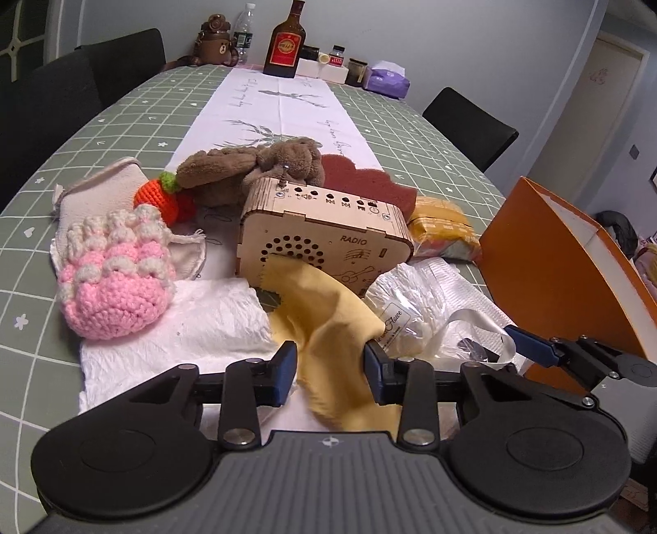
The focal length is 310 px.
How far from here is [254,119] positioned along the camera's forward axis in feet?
1.478

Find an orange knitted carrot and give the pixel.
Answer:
(158,199)

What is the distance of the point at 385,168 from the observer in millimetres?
443

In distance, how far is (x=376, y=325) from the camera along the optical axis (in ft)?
0.499

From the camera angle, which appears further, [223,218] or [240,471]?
[223,218]

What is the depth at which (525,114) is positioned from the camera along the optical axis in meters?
1.071

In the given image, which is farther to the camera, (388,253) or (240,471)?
(388,253)

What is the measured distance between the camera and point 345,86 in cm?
84.3

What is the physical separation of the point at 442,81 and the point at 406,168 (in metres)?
0.808

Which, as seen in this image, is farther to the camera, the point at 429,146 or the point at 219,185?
the point at 429,146

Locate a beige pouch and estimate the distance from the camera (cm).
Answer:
[103, 185], 21.0 cm

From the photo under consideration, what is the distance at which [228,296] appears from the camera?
0.584 ft

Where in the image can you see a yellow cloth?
(329, 312)

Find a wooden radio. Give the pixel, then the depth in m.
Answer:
[325,234], 0.186 m

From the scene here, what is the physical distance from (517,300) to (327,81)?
869 mm

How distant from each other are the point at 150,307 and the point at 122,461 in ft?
0.379

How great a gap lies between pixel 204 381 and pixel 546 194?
37.6 cm

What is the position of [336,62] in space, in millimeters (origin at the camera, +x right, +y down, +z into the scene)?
(24, -684, 820)

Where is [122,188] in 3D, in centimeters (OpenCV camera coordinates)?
(-18.1, -7.4, 21.5)

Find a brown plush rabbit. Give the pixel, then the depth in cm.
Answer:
(263,164), 21.3 cm

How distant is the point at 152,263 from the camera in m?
0.153

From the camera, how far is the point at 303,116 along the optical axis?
513mm
